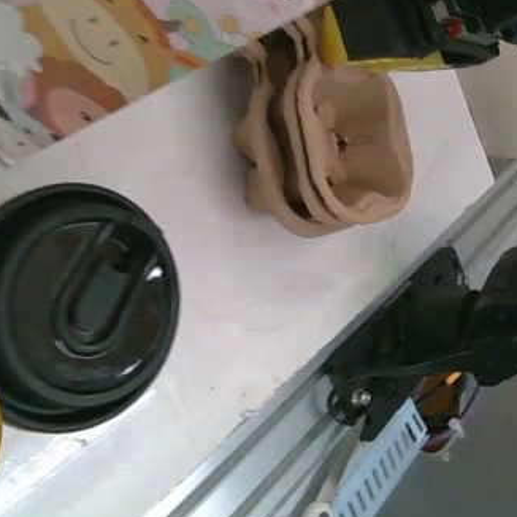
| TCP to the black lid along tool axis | 9.9 cm. |
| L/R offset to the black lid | Left by 8.1 cm. |
